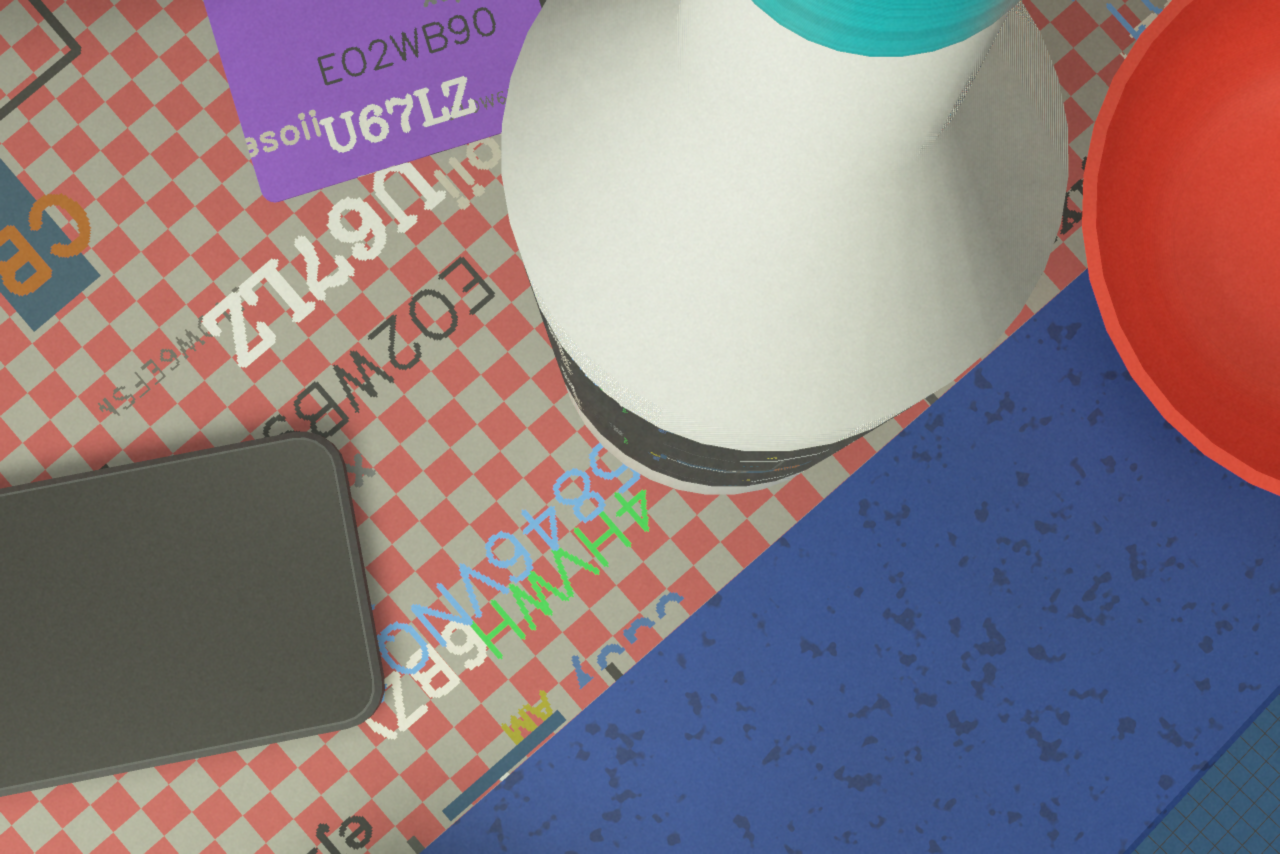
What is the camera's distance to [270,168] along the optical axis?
43.7 centimetres

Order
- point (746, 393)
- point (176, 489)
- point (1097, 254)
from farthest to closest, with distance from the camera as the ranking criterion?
1. point (176, 489)
2. point (1097, 254)
3. point (746, 393)

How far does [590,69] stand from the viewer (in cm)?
22.2

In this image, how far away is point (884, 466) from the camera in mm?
434

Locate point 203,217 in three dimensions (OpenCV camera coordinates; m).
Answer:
(-0.102, -0.049, 0.437)

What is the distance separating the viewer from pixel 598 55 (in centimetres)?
22.0

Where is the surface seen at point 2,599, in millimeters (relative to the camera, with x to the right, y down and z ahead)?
(-144, 39, 422)

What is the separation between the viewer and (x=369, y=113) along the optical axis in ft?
1.44

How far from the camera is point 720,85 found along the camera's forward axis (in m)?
0.18

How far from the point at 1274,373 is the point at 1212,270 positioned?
0.03 meters

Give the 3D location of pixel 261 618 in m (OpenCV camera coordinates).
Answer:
(-0.085, 0.043, 0.422)

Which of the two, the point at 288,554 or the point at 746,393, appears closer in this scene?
the point at 746,393

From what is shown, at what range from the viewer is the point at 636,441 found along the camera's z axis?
1.106 ft

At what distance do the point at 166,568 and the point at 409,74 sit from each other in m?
0.13

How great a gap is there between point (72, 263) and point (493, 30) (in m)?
0.11

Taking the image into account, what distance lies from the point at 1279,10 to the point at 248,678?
276mm

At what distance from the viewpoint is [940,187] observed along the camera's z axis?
20.6cm

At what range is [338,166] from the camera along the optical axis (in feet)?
1.44

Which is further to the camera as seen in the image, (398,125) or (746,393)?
(398,125)

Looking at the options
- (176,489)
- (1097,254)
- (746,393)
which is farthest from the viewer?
(176,489)

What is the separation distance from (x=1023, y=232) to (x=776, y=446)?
0.180 feet

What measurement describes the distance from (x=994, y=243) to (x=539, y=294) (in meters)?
0.06
